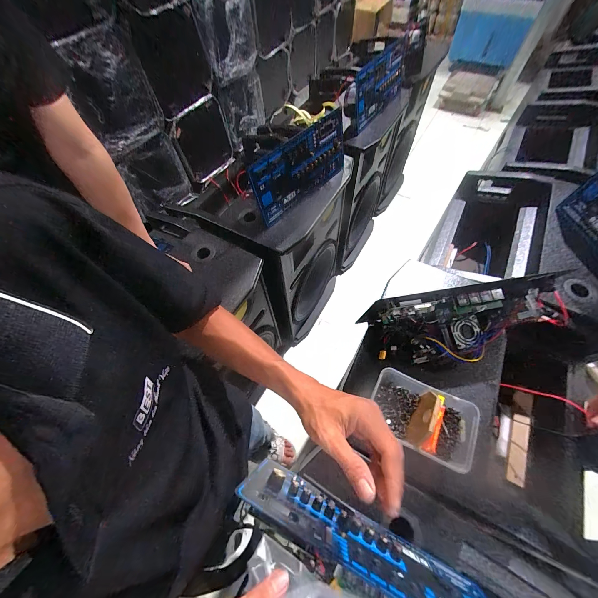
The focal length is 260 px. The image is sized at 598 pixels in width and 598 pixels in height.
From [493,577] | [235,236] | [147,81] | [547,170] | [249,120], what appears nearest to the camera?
[493,577]

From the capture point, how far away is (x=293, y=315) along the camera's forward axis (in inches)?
46.04

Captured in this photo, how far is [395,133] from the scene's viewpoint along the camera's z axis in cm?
133.2

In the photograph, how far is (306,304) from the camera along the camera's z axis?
50.24 inches

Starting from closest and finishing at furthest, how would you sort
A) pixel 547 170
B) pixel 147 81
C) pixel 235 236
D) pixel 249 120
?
pixel 235 236 < pixel 547 170 < pixel 147 81 < pixel 249 120

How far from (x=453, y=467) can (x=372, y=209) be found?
1.50m

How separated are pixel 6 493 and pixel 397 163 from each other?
1.98m

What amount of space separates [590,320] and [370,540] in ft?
2.27

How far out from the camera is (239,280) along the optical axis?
2.250 feet

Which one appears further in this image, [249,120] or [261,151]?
[249,120]

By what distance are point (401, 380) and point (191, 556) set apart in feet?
1.33

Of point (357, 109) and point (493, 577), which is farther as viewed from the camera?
point (357, 109)

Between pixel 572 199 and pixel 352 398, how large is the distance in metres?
0.91

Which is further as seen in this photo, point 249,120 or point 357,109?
point 249,120

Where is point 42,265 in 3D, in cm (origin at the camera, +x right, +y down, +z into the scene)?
(-16.4, -2.1, 16.7)

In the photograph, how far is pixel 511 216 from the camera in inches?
36.28

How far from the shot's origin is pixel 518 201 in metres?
0.89

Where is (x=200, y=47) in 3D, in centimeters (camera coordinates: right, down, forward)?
(-43.9, -111.7, 115.8)

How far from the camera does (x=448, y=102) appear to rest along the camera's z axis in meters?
2.18

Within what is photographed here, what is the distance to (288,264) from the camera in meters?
0.85

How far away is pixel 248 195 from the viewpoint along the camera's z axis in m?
0.73

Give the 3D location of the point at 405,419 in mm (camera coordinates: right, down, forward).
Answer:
(204, 229, 497)

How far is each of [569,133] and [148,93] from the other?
169.4 cm
